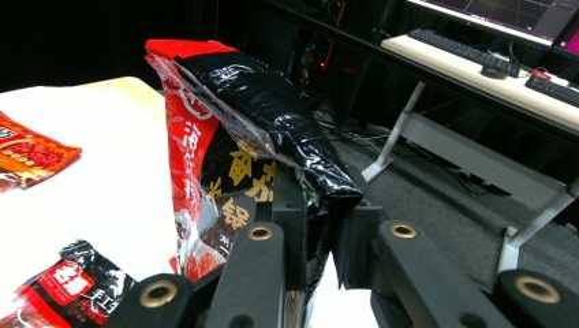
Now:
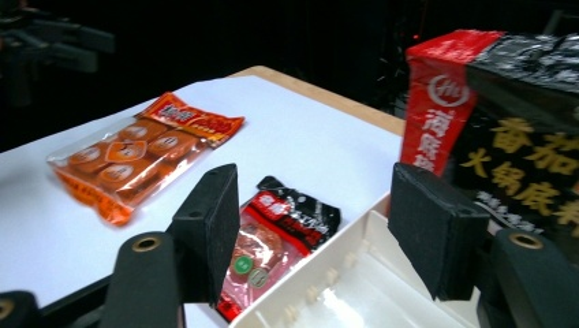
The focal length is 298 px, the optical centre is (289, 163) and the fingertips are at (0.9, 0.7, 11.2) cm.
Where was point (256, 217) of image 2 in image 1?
[35, 303]
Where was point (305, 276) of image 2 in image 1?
out of view
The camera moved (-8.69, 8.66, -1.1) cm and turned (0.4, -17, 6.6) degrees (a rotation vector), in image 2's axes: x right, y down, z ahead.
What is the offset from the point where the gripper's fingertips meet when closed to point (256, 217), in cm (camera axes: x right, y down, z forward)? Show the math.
In image 1: (35, 303)
Lens distortion: small
Without the rotation = (35, 303) rotated by (-0.4, 17, -6.6) degrees = (173, 301)
Disparity in y = 301 - 217 = 84 px
Pixels from centre = 301 - 163 = 138 px
Depth = (focal length * move down - pixels from centre * move ahead) / disparity = (298 * 8.66 - 138 * (-1.1)) / 84 = (2580.68 - (-151.8)) / 84 = 2732.48 / 84 = 32.5 cm
Right of the camera = (x - centre x) * depth / focal length = (256 - 289) * 32.5 / 298 = -3.6 cm
Down from the camera = (y - centre y) * depth / focal length = (217 - 163) * 32.5 / 298 = 5.9 cm
Offset = (right, down, depth) - fingertips = (-3.6, 5.9, 32.5) - (0.9, 0.7, 11.2) = (-4.5, 5.2, 21.3) cm
Would closing now pinch that exact spot? no
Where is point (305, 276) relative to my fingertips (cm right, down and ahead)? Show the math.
In image 1: out of view, so can't triangulate
Estimated depth: about 24.2 cm
Right of the camera = (x - centre x) * depth / focal length = (305 - 289) * 24.2 / 298 = 1.3 cm
Down from the camera = (y - centre y) * depth / focal length = (276 - 163) * 24.2 / 298 = 9.2 cm
Offset = (right, down, depth) - fingertips = (1.3, 9.2, 24.2) - (0.9, 0.7, 11.2) = (0.4, 8.5, 13.0) cm
Would closing now pinch that exact spot? no
